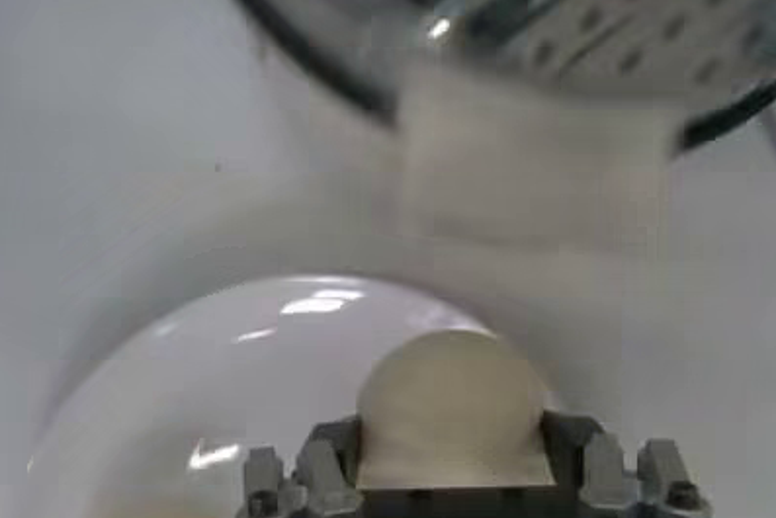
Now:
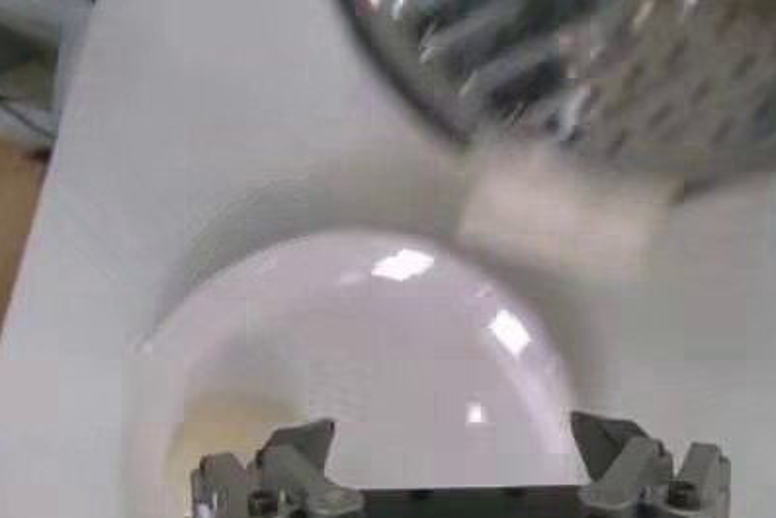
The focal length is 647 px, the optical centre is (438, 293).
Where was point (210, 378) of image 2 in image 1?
[120, 483]
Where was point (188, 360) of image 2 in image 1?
[89, 463]
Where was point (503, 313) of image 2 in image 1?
hidden
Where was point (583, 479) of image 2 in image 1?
out of view
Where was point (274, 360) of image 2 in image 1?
[202, 448]
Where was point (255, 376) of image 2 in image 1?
[179, 472]
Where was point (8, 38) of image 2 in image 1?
out of view
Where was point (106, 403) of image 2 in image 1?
out of view
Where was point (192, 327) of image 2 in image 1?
[90, 419]
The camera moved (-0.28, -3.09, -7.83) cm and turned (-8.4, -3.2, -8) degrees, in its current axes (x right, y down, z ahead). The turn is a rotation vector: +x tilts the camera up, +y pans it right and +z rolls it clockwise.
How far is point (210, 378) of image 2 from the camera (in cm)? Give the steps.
In image 1: (120, 483)
Lens distortion: small
Without the rotation = (120, 483) rotated by (8.4, 3.2, 8) degrees = (156, 340)
Disparity in x = 156 - 210 = -54 px
Pixels from centre = 156 - 438 = -282 px
Depth = (focal length * move right - pixels from centre * move ahead) / disparity = (647 * (-0.28) - (-282) * (-7.83)) / (-54) = (-181.16 - 2208.06) / (-54) = -2389.22 / (-54) = 44.2 cm
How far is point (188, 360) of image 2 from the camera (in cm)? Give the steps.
In image 1: (89, 463)
Lens distortion: small
Without the rotation = (89, 463) rotated by (8.4, 3.2, 8) degrees = (128, 317)
Disparity in x = 128 - 188 = -60 px
Pixels from centre = 128 - 438 = -310 px
Depth = (focal length * move right - pixels from centre * move ahead) / disparity = (647 * (-0.28) - (-310) * (-7.83)) / (-60) = (-181.16 - 2427.3) / (-60) = -2608.46 / (-60) = 43.5 cm
